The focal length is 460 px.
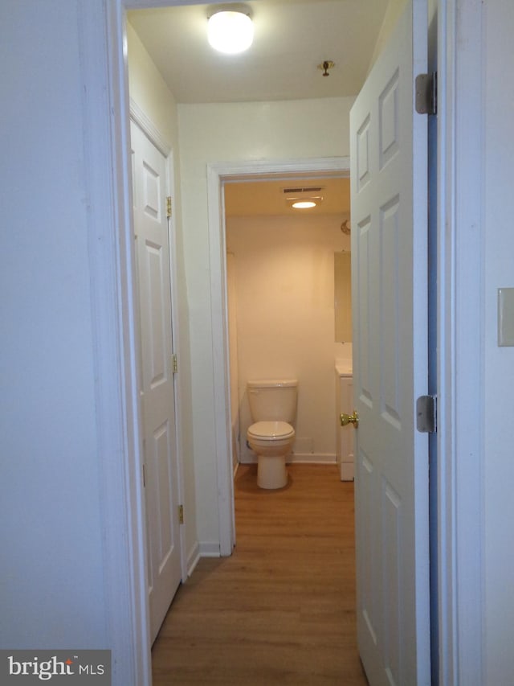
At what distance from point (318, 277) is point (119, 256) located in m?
3.29

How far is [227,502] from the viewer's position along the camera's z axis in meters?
2.62

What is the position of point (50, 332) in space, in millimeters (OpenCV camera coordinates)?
(-459, -23, 1023)

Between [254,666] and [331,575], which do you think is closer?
[254,666]

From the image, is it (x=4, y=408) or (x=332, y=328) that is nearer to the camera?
(x=4, y=408)

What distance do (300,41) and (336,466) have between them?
3259mm

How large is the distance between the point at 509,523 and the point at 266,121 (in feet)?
7.20

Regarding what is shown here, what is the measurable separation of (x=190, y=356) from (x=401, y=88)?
1769mm

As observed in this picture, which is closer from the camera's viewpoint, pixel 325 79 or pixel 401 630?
pixel 401 630

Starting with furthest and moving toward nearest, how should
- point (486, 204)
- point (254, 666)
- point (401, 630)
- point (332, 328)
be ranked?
point (332, 328), point (254, 666), point (401, 630), point (486, 204)

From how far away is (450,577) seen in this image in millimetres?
991

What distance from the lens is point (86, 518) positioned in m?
1.04

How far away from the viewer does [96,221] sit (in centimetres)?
100

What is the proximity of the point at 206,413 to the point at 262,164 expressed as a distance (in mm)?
1389

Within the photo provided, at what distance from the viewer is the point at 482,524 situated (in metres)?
0.97

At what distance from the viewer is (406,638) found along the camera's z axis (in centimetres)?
119

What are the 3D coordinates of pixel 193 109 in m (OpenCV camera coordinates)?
(-0.34, -1.25, 2.46)

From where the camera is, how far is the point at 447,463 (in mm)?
981

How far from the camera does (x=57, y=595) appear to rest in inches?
41.8

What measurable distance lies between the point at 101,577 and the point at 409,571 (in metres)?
0.74

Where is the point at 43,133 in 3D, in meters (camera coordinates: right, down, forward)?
(-0.47, -0.46, 1.01)

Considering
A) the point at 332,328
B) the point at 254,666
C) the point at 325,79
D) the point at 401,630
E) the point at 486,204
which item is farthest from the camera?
the point at 332,328

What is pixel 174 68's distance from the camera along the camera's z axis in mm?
2076
